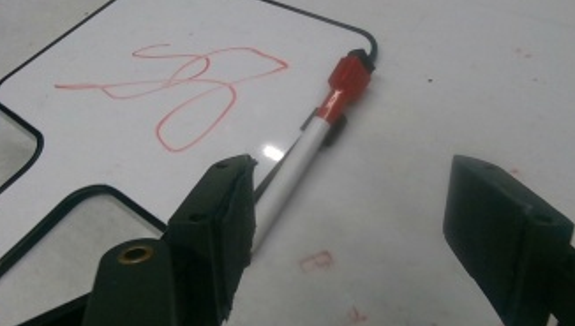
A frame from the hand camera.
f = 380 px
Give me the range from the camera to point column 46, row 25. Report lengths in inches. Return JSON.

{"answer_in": 11.9}

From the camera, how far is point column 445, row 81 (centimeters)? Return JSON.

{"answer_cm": 20.4}

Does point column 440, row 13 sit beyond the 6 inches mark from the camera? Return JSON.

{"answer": true}

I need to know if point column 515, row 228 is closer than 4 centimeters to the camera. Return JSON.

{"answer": false}

